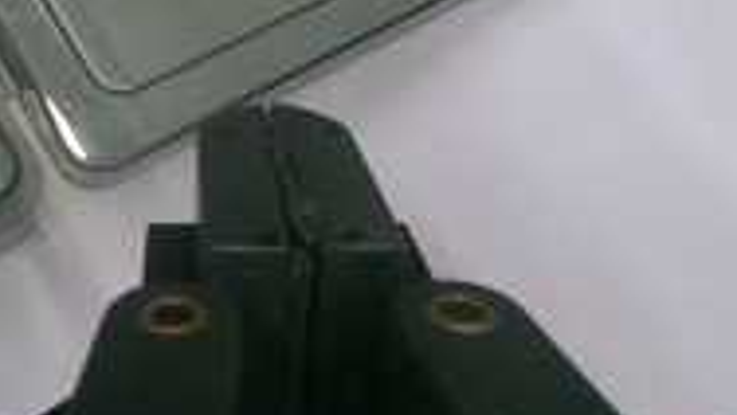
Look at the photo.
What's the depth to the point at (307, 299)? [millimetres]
about 81 millimetres
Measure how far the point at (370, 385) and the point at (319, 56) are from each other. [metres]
about 0.106 metres
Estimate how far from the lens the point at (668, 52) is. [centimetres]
about 19.8 centimetres
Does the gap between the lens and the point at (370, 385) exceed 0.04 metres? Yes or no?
yes
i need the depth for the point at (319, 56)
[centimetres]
about 17.6 centimetres
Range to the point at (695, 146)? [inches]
about 7.6 inches
